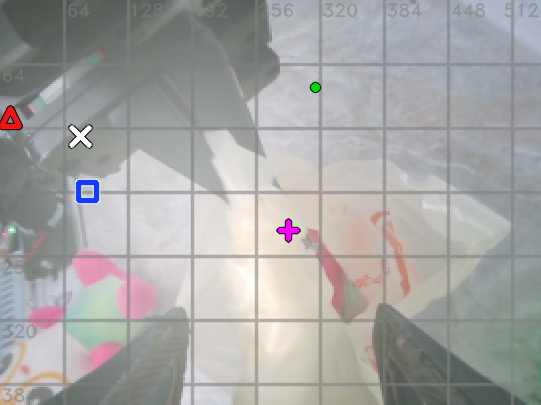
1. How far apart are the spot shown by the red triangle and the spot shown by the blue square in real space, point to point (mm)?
~441 mm
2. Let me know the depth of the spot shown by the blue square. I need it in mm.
~503 mm
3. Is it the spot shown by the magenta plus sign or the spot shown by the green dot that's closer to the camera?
The spot shown by the magenta plus sign
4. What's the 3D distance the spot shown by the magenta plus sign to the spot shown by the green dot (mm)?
~480 mm
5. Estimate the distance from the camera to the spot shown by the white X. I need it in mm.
~108 mm
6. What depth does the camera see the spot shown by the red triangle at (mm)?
~109 mm
